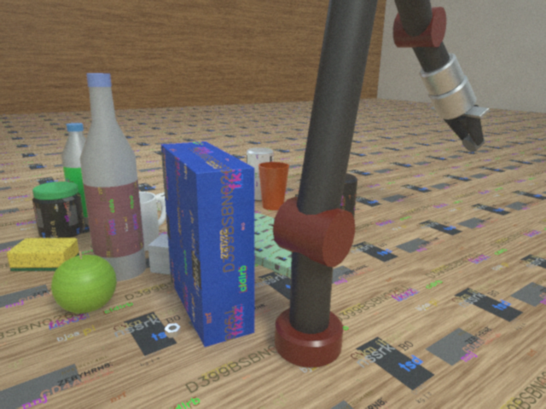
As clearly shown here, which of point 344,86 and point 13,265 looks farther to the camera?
point 13,265

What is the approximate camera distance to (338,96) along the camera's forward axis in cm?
38.1

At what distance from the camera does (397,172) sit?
1288mm

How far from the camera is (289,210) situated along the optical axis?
41.9cm

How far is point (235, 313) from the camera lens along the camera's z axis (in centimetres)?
47.7

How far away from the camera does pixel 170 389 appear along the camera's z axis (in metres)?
0.410

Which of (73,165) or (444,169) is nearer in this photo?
(73,165)

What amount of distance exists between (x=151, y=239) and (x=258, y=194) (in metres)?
0.331

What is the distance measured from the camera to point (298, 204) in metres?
0.417

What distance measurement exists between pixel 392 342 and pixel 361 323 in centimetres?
4.8

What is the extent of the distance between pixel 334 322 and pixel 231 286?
0.126 metres

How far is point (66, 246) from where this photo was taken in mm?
649

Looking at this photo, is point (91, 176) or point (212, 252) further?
point (91, 176)

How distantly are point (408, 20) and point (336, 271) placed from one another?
1.311 ft

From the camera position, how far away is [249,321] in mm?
490

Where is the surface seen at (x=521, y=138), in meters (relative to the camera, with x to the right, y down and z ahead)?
(1.224, -0.325, 1.981)

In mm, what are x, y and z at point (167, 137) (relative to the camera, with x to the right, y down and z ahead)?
(-483, -307, 1844)
